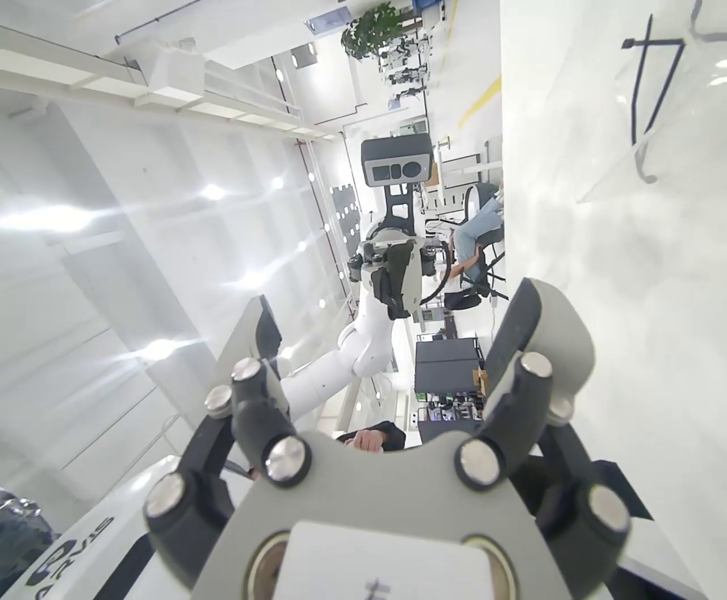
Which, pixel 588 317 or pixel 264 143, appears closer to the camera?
pixel 588 317

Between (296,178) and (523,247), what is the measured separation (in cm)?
667.3

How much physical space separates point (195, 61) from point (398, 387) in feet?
23.231

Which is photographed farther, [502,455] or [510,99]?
[510,99]

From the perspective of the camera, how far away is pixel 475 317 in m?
4.685

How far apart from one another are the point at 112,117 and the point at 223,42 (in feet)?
6.358

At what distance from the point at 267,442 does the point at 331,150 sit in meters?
7.301

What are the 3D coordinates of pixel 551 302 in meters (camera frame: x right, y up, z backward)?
(0.054, -0.007, -0.082)

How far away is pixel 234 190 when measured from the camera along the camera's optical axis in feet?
15.858

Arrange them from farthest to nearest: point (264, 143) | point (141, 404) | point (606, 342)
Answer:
1. point (264, 143)
2. point (141, 404)
3. point (606, 342)

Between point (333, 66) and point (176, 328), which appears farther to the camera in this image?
point (333, 66)

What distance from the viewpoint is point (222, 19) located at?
12.268 feet

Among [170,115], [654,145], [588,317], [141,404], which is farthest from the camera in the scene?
[170,115]

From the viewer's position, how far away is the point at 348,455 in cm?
6.0

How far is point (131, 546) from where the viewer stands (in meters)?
0.262

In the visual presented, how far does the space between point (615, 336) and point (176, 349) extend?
532.3 cm

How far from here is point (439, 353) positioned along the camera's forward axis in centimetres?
506.5

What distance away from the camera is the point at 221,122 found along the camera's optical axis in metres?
4.766

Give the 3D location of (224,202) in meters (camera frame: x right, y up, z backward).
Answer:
(-2.970, 1.442, -4.656)

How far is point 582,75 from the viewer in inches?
8.24

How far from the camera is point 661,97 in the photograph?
14.3 centimetres

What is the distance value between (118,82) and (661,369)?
5.850 metres

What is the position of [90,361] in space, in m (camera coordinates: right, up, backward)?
(-3.981, -1.085, -3.402)
